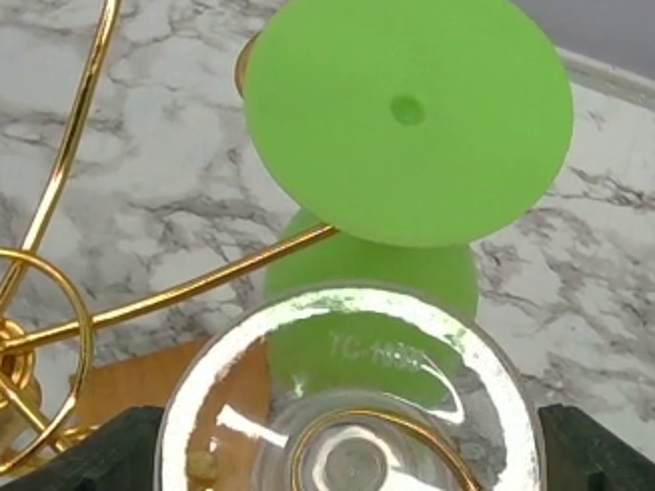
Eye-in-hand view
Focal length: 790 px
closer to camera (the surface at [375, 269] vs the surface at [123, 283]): surface at [375, 269]
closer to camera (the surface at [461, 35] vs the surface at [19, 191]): surface at [461, 35]
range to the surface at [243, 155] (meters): 0.580
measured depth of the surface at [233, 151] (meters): 0.582
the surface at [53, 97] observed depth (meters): 0.608
